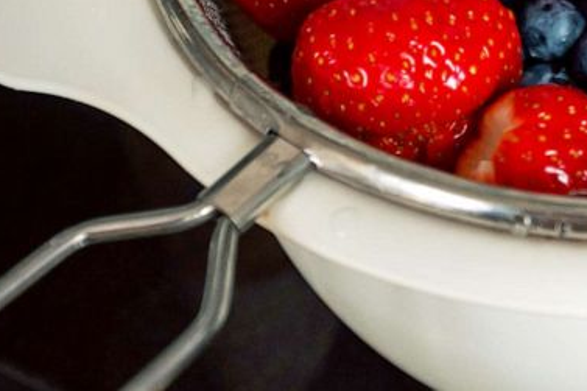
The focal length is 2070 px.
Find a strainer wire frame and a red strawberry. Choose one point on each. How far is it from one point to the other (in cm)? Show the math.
Strainer wire frame: at (586, 209), depth ≈ 34.5 cm
Red strawberry: at (407, 63), depth ≈ 37.8 cm
Offset across the image ≈ 4.0 cm
Depth offset = 37.8 - 34.5 = 3.3 cm
Straight-line distance = sqrt(offset across the image^2 + depth offset^2) = sqrt(4.0^2 + 3.3^2) = 5.2 cm
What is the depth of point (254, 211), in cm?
34.1
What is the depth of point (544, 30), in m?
0.412
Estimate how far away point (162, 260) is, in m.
0.443
